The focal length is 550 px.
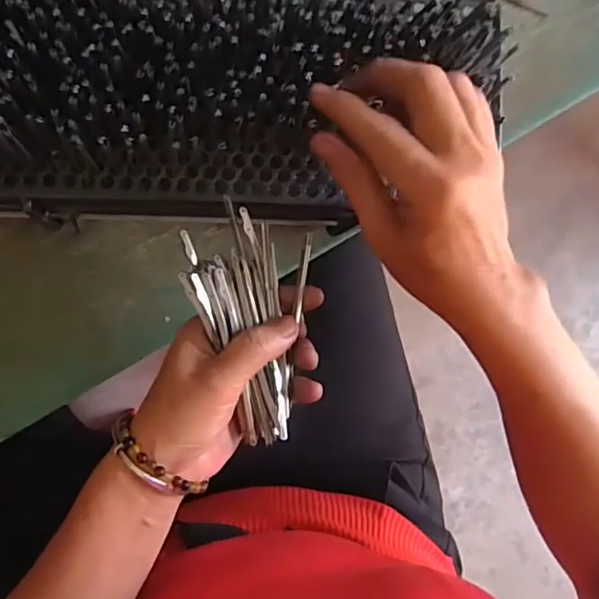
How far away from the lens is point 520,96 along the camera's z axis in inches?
18.70

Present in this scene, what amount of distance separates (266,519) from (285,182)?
0.24m

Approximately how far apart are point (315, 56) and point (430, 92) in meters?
0.09

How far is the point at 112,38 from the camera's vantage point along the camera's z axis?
300 millimetres

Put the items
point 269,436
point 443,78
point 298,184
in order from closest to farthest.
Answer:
point 443,78, point 269,436, point 298,184

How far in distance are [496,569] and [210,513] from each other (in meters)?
0.89

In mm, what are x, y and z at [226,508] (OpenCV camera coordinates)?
(-56, 159, 410)

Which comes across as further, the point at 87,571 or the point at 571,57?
the point at 571,57

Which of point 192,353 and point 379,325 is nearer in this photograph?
point 192,353

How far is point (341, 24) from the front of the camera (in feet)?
1.06

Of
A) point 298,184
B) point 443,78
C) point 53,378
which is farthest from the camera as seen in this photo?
point 53,378

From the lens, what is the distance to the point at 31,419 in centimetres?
40.9

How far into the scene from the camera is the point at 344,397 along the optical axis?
0.47 metres

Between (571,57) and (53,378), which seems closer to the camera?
(53,378)

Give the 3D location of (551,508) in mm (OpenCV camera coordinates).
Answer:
(153, 129, 347)

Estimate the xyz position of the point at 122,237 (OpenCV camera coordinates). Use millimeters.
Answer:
(-140, -49, 423)

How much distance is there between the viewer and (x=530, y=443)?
13.11 inches

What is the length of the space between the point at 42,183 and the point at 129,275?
0.11 meters

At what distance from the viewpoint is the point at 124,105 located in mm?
297

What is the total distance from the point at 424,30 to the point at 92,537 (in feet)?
1.13

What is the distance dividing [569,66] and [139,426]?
0.46 meters

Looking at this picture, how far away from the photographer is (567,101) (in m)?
0.48

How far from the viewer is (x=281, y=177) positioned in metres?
0.35
